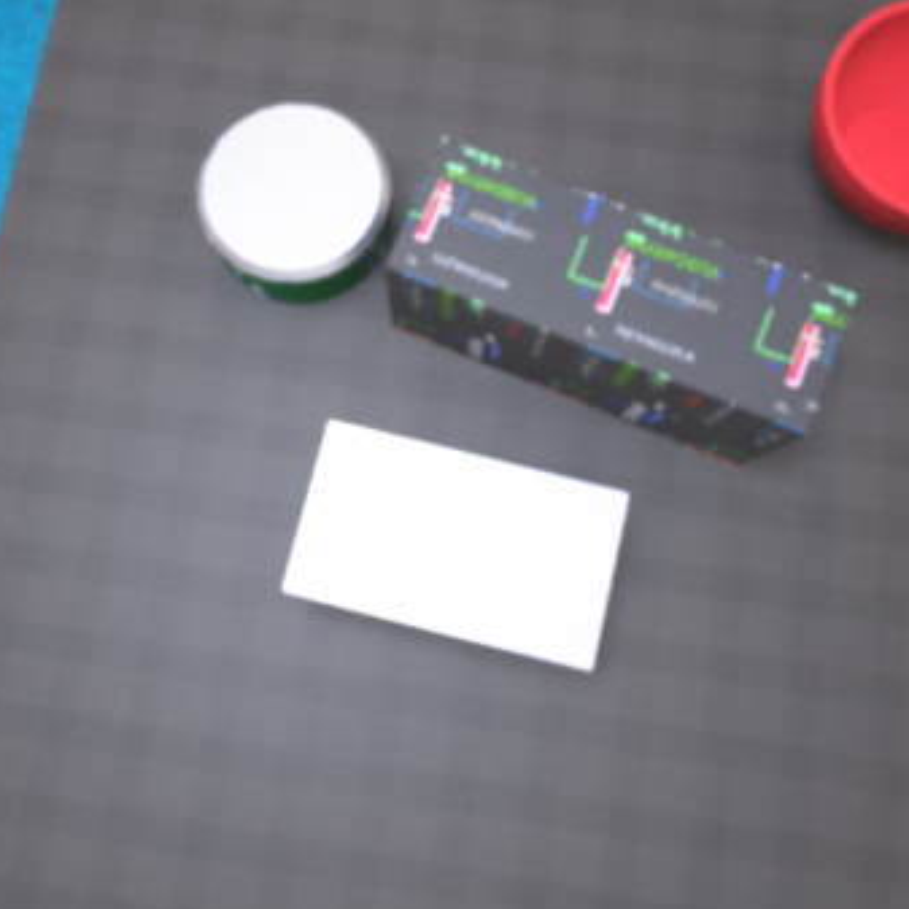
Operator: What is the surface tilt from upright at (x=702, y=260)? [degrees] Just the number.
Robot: 90
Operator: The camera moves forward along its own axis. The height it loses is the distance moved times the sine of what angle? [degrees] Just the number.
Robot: 79
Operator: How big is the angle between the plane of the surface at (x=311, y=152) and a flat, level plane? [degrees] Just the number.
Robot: 0
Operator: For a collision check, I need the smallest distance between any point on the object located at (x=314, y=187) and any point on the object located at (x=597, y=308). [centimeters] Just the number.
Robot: 1.7
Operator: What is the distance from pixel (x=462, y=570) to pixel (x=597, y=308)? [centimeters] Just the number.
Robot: 11.1
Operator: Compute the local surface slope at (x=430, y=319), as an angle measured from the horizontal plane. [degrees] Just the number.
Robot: 90
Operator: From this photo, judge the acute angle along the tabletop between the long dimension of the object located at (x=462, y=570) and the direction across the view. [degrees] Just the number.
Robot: 14
